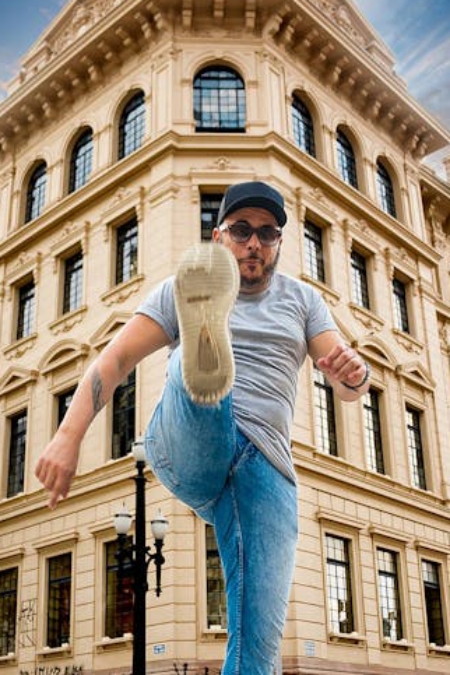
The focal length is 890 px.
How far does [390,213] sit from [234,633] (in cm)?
2653

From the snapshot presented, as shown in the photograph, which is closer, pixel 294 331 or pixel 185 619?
pixel 294 331

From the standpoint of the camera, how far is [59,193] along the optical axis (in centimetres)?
2690

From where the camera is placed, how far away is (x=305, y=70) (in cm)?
2621

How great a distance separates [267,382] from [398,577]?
21.3 m

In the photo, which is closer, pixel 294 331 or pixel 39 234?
pixel 294 331

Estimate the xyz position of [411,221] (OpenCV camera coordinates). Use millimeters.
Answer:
(6067, -3765, 28955)

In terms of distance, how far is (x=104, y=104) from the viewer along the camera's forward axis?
26.5 meters

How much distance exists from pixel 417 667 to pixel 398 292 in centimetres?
1120

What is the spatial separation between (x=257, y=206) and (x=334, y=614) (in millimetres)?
18766

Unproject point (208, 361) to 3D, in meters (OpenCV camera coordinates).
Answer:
(-0.05, 0.07, 2.74)

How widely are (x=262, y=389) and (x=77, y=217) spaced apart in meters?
23.4

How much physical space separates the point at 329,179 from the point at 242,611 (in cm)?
2277

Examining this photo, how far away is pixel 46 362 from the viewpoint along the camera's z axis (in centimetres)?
2468

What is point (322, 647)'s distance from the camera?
1973cm

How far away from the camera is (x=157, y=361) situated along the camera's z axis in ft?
70.6

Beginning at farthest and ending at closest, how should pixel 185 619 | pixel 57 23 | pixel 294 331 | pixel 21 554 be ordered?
1. pixel 57 23
2. pixel 21 554
3. pixel 185 619
4. pixel 294 331

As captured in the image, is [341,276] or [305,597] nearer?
[305,597]

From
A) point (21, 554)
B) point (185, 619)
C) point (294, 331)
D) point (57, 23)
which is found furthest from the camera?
point (57, 23)

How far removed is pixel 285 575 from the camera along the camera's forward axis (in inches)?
128

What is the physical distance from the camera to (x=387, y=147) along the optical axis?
29040 mm

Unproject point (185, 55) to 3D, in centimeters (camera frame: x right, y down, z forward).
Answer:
(-109, -775, 2481)

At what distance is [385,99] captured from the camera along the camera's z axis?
92.7 ft
